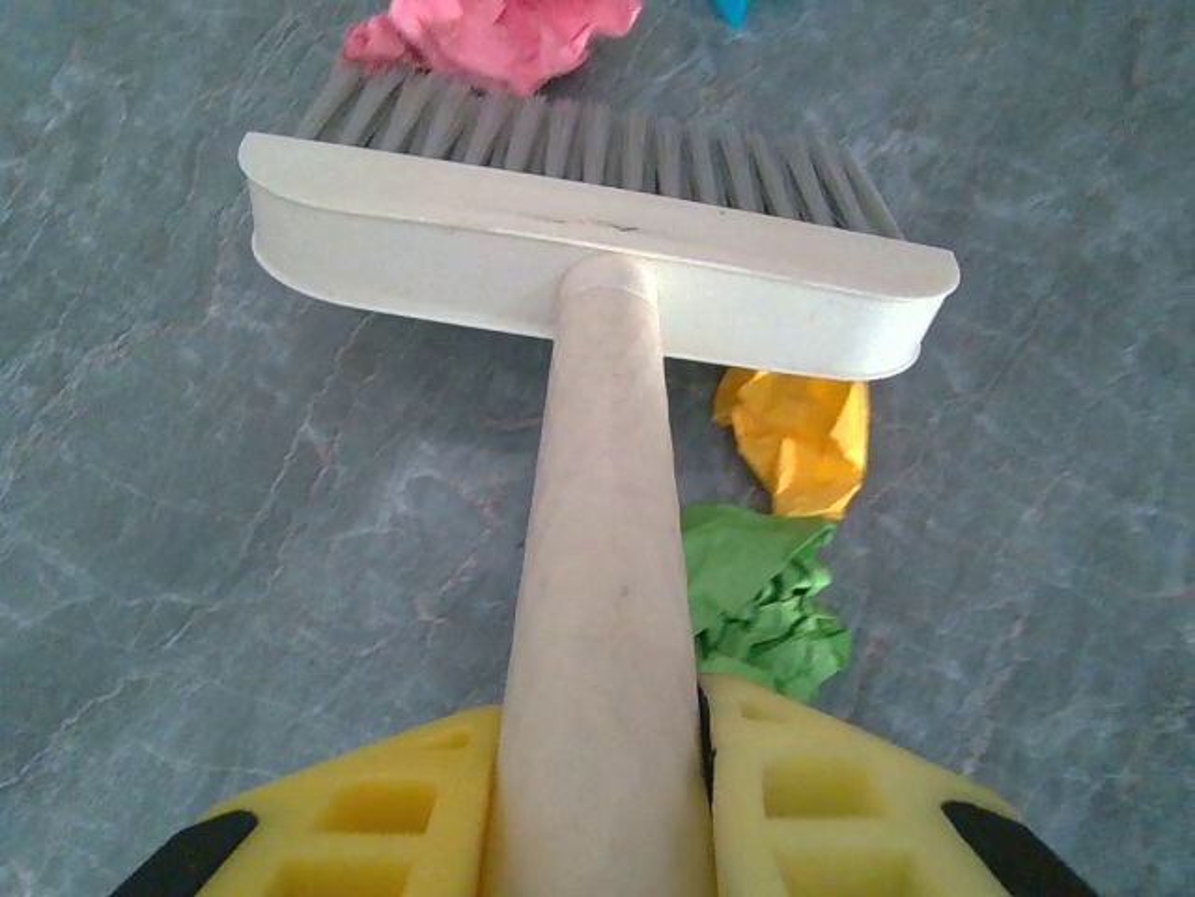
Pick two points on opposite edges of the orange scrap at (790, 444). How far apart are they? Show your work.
Physical span ≈ 3.6 cm
Edges: (735, 439), (866, 453)
Span in the image = √((866 - 735)² + (453 - 439)²) = 132 px
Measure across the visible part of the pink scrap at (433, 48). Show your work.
Physical span ≈ 7.5 cm
Edges: (342, 48), (587, 48)
Span in the image = 587 - 342 = 245 px
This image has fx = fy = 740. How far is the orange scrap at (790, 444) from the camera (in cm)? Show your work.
Depth = focal length × physical span / span in the image = 740 × 3.6 / 132 = 20.2 cm
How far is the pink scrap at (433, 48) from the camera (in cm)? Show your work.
Depth = focal length × physical span / span in the image = 740 × 7.5 / 245 = 22.7 cm
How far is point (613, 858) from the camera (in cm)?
6.5
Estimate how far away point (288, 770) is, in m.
0.18
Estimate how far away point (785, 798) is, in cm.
7.1
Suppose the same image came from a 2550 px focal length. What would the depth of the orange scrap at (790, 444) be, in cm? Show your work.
Depth = focal length × physical span / span in the image = 2550 × 3.6 / 132 = 69.5 cm
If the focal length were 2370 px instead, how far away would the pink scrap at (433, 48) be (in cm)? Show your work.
Depth = focal length × physical span / span in the image = 2370 × 7.5 / 245 = 72.6 cm
